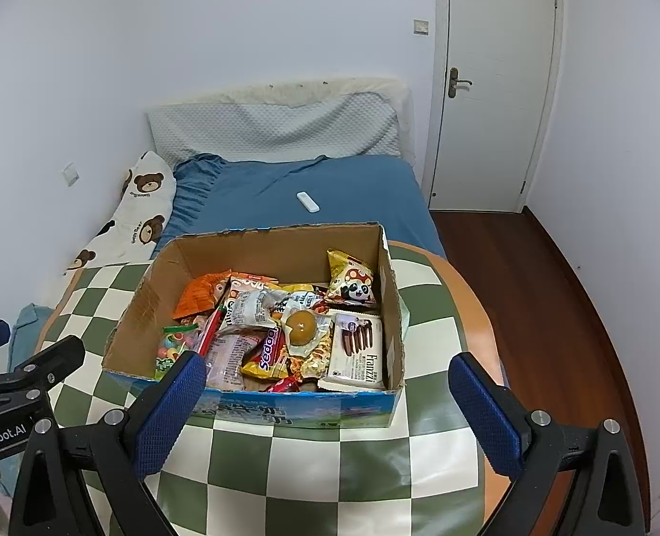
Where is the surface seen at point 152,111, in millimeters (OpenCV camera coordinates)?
(-1050, -930, 1337)

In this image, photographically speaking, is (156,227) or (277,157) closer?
(156,227)

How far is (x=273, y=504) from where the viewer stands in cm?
24.3

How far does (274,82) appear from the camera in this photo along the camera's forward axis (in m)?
1.347

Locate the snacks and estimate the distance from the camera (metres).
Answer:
(280, 327), 0.366 metres

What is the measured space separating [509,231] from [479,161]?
0.525 metres

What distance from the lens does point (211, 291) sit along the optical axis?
0.422 m

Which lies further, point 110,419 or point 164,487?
point 164,487

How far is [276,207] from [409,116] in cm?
90.1

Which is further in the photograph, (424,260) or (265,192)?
(265,192)

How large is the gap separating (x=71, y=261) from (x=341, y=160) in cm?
142.0

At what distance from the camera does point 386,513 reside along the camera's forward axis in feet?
0.745

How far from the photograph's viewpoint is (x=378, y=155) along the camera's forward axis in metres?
1.544

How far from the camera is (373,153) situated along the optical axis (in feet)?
5.129

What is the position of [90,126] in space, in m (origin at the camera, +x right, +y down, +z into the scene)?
(-1.120, -0.667, 0.919)

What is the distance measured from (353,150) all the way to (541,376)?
151.6 centimetres

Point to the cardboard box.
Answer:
[276,236]

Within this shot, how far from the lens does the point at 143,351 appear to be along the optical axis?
1.088ft

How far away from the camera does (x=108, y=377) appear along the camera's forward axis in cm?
34.4
